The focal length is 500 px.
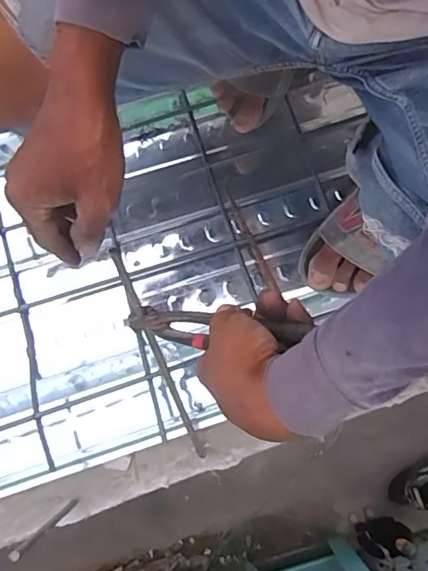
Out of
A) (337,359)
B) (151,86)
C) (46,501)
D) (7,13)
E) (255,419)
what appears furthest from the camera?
(46,501)

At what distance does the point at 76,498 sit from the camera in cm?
62.7

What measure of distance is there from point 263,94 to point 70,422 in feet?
1.62

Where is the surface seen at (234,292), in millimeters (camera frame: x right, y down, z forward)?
(27, 8, 624)

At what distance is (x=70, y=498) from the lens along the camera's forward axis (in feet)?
2.06

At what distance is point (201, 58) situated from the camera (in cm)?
48.4

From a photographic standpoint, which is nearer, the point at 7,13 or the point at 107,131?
the point at 107,131

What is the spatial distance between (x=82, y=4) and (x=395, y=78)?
9.72 inches

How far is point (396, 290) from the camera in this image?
26.8 centimetres

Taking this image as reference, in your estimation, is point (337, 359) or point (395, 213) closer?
point (337, 359)

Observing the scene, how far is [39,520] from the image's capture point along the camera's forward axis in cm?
63.3

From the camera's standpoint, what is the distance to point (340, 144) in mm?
720

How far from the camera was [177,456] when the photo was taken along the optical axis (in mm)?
636

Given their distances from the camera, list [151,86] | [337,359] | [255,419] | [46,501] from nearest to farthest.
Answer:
[337,359] < [255,419] < [151,86] < [46,501]

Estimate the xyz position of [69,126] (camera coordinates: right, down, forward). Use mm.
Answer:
(-100, -111, 361)

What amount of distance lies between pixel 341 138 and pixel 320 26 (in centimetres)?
34.1

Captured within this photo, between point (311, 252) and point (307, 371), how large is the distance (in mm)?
354

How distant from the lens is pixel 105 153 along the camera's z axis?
1.215 feet

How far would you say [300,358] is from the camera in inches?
11.31

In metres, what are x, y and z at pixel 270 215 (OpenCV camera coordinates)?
(0.075, -0.091, 0.651)

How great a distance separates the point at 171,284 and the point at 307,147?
0.982ft

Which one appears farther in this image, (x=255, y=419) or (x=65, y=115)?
(x=65, y=115)

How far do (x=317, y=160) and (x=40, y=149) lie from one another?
1.519 feet
